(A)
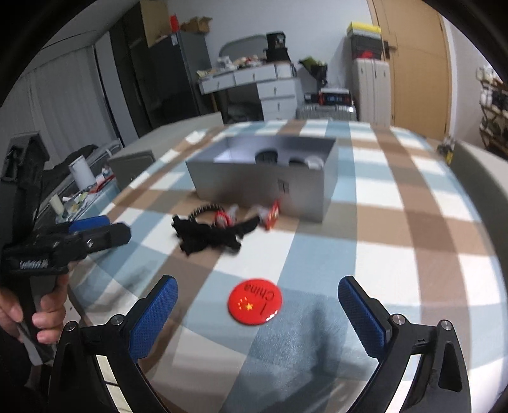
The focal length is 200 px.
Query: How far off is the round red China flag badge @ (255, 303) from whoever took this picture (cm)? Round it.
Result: 14
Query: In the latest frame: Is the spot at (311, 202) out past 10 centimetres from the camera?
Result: yes
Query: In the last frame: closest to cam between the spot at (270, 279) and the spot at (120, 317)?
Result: spot at (120, 317)
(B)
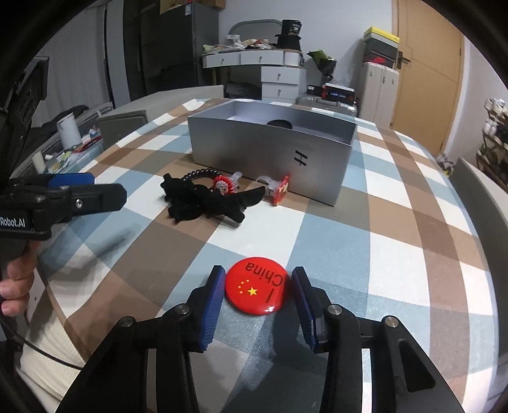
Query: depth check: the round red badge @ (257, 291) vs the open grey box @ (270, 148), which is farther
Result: open grey box
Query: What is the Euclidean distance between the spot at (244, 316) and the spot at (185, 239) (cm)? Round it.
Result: 8
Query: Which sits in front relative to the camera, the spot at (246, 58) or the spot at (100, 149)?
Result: spot at (100, 149)
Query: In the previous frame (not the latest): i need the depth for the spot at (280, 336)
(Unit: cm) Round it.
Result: 12
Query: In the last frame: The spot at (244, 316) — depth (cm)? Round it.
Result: 11
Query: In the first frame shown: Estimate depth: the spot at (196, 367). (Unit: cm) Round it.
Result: 11
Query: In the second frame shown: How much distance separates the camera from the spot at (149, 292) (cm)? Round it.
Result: 12
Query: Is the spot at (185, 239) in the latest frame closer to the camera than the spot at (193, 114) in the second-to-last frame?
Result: yes
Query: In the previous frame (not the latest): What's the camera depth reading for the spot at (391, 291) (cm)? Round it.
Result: 13
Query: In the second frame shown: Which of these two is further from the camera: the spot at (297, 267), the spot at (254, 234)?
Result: spot at (254, 234)
